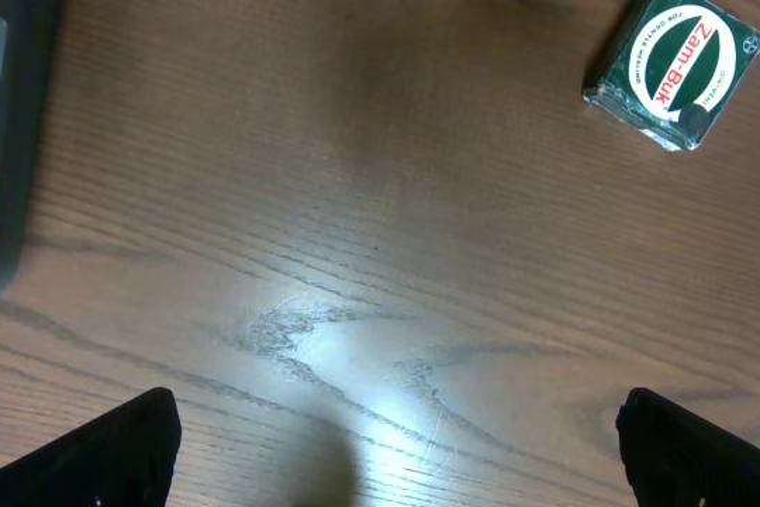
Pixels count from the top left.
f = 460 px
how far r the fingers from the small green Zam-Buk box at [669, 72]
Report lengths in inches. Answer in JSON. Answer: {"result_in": 8.9}
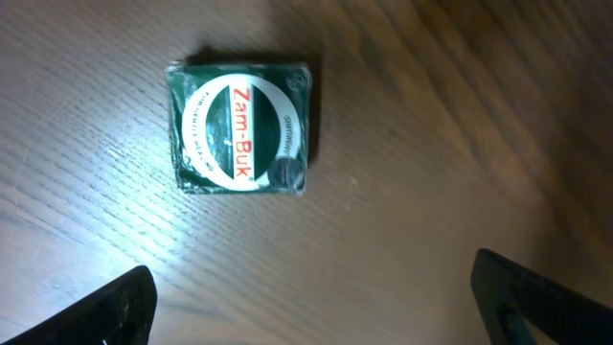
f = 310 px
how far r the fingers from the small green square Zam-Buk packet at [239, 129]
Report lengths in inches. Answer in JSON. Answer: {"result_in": 3.0}
